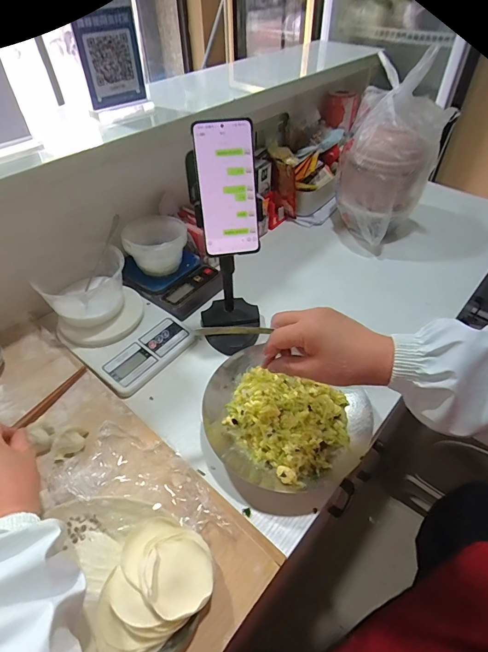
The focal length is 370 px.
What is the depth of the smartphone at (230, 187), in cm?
46.6
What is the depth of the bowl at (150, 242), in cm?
71.3
